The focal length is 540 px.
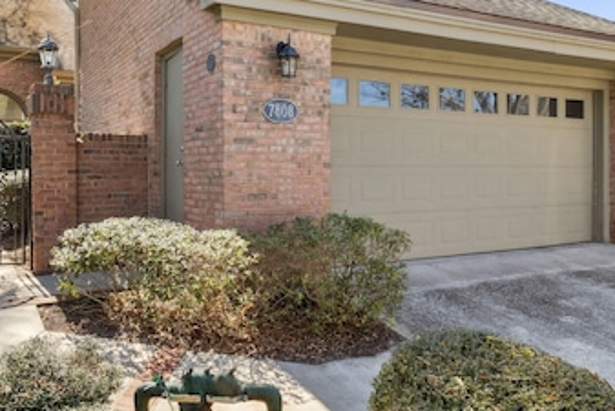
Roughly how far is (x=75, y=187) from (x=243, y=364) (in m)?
3.73

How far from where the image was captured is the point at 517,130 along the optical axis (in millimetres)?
8547

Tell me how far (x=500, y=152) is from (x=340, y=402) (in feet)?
19.0

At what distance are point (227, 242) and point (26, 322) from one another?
6.15 ft

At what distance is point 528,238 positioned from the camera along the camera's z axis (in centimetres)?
875

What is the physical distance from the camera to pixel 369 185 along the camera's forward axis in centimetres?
715

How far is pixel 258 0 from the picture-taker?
211 inches

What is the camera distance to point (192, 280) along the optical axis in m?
4.46

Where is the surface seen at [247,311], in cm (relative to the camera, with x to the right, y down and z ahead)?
(-54, 92, 475)

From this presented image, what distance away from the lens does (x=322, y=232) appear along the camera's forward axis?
5.13 meters

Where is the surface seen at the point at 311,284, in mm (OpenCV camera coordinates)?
(12, 689, 4876)

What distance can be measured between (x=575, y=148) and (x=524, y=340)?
5117 millimetres

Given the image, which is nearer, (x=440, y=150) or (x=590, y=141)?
(x=440, y=150)

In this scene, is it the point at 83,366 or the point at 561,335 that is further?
the point at 561,335

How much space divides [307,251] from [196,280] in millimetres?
1043

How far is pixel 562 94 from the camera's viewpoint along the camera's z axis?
357 inches

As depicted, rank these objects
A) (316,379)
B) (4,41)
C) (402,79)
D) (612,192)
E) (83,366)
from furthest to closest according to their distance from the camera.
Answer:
(4,41)
(612,192)
(402,79)
(316,379)
(83,366)

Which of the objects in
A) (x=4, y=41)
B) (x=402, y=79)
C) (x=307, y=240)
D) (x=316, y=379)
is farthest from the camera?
(x=4, y=41)

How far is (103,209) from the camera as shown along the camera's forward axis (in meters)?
6.82

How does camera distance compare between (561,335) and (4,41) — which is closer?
(561,335)

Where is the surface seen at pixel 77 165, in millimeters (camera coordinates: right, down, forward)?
(-2925, -512, 6567)

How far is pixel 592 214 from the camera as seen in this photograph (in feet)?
31.3

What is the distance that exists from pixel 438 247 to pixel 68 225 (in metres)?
4.96
